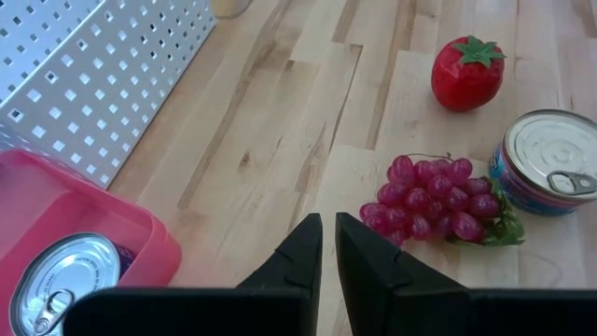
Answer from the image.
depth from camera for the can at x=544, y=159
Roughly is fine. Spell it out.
Twenty-four centimetres
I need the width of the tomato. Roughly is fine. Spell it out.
Six centimetres
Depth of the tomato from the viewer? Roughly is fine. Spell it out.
Twenty-eight centimetres
